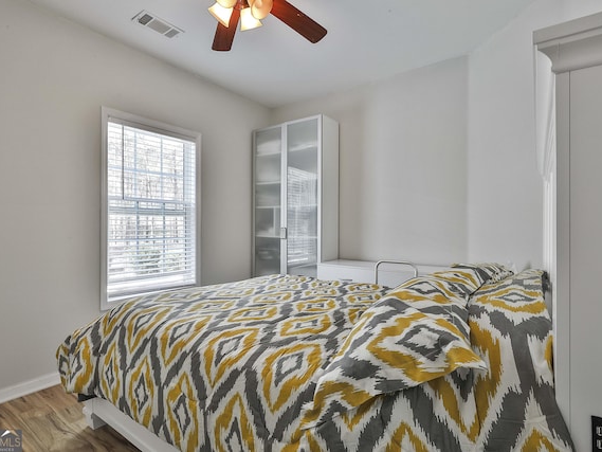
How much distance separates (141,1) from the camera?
2.21m

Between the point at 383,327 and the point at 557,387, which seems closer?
the point at 557,387

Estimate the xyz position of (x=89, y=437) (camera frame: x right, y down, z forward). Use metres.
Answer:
(-1.12, 1.12, 1.70)

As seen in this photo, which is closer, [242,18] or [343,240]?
[242,18]

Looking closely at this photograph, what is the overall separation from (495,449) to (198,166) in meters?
3.12

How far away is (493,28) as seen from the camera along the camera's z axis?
2549mm

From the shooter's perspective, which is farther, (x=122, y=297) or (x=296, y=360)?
(x=122, y=297)

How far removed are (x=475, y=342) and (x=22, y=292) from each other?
2721 mm

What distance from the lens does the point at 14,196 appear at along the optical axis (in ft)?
7.05

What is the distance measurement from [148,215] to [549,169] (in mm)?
2873

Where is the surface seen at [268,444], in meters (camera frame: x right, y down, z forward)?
(-0.10, 0.67, 1.00)

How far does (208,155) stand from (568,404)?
336 cm

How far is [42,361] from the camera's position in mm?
2298

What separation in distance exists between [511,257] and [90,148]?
335 cm

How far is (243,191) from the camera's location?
3.90 m

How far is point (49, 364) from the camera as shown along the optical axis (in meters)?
2.33

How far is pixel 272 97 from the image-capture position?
155 inches

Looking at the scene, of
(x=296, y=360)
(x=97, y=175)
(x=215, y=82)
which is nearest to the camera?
(x=296, y=360)

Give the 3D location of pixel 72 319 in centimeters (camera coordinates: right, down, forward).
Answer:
(-174, 71, 244)

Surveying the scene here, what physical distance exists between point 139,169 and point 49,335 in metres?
1.45

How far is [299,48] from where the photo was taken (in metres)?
2.82

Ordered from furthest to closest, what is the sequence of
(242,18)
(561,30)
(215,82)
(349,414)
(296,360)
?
(215,82)
(242,18)
(296,360)
(349,414)
(561,30)

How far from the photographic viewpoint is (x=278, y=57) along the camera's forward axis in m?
2.98
